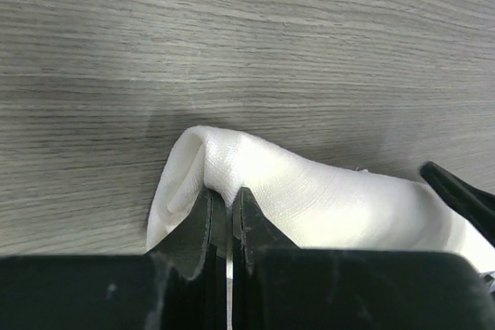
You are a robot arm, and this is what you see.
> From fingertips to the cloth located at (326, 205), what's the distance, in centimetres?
4.8
